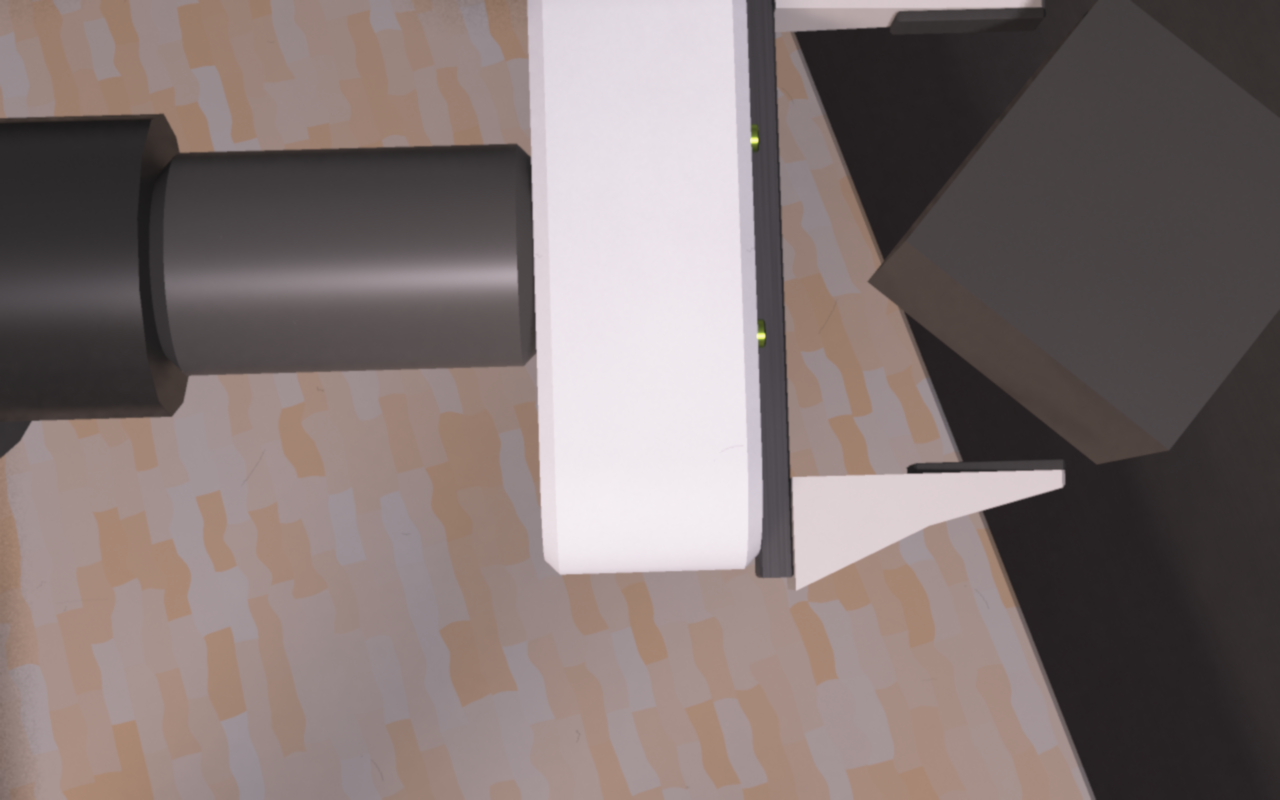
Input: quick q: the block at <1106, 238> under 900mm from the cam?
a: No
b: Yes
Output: b
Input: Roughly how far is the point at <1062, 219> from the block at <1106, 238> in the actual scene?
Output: 8mm.
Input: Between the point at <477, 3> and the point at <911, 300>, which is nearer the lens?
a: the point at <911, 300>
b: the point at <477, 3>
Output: a
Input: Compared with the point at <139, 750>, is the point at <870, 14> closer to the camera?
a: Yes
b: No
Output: a
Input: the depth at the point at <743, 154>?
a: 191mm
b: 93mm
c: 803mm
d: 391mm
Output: d
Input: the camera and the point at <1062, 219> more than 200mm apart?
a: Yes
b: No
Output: a
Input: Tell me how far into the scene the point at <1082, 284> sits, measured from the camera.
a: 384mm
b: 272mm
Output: a
